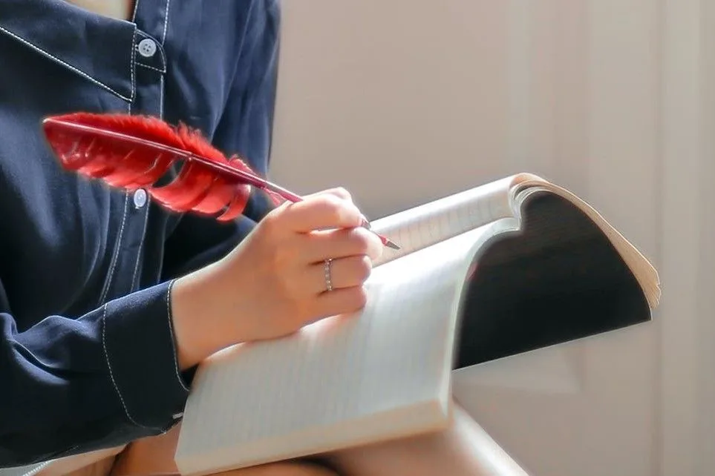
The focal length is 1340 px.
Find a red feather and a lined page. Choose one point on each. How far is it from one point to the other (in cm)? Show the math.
Red feather: at (152, 160), depth ≈ 71.4 cm
Lined page: at (332, 369), depth ≈ 66.2 cm
Offset in the image plane ≈ 14.4 cm
Depth offset = 71.4 - 66.2 = 5.2 cm
Total distance = sqrt(offset in the image plane^2 + depth offset^2) = sqrt(14.4^2 + 5.2^2) = 15.3 cm
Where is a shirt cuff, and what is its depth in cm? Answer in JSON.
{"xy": [145, 357], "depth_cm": 71.8}
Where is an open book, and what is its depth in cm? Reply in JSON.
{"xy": [421, 325], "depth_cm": 64.8}
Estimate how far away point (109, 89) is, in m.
0.830
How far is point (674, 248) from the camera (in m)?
1.042
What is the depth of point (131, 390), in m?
0.720
